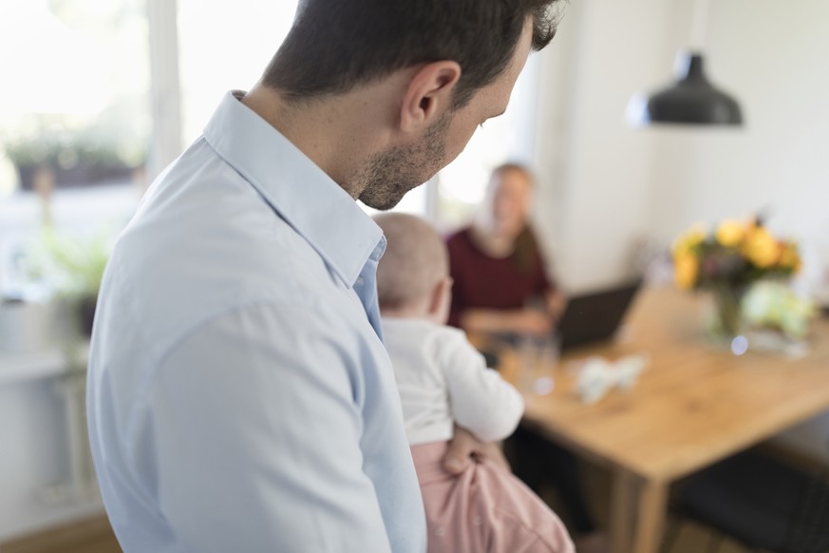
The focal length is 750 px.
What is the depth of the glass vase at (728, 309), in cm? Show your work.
Endpoints: (729, 285), (723, 338)
Physical size ≈ 19.0 cm
Size in the image = sqrt((729 - 723)^2 + (338 - 285)^2) = 53 px
Distance = focal length * physical size / size in the image = 750 * 19.0 / 53 = 268.9 cm
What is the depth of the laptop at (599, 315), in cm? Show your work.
Endpoints: (561, 352), (642, 279)
Physical size ≈ 35.8 cm
Size in the image = sqrt((642 - 561)^2 + (352 - 279)^2) = 109 px
Distance = focal length * physical size / size in the image = 750 * 35.8 / 109 = 246.3 cm
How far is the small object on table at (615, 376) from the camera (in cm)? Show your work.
Endpoints: (574, 389), (647, 359)
Physical size ≈ 22.5 cm
Size in the image = sqrt((647 - 574)^2 + (389 - 359)^2) = 79 px
Distance = focal length * physical size / size in the image = 750 * 22.5 / 79 = 213.6 cm
